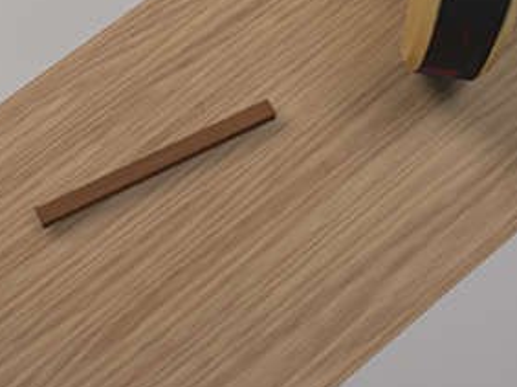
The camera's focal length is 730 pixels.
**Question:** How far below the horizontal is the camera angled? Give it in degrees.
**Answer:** 67

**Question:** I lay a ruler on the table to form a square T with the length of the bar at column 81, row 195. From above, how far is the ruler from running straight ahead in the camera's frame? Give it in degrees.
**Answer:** 28

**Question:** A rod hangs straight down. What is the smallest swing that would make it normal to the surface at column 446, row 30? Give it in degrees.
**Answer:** 69

